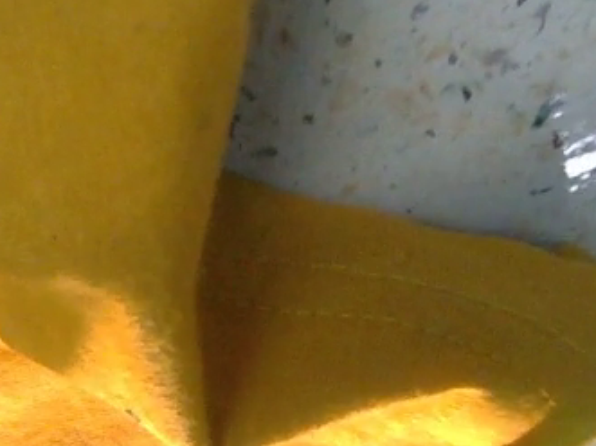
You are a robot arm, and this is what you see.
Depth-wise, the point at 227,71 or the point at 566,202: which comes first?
The point at 227,71
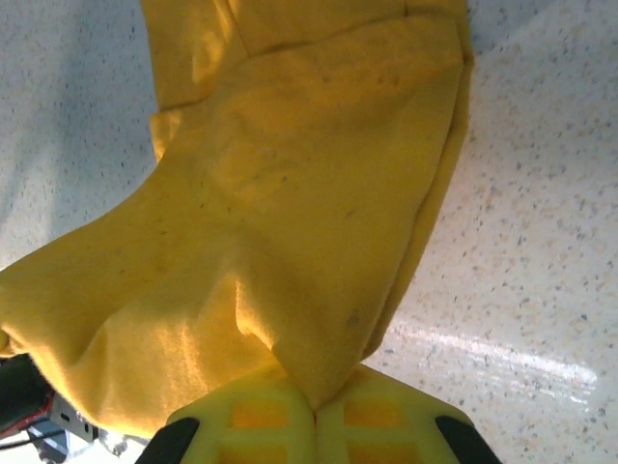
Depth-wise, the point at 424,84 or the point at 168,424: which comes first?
The point at 168,424
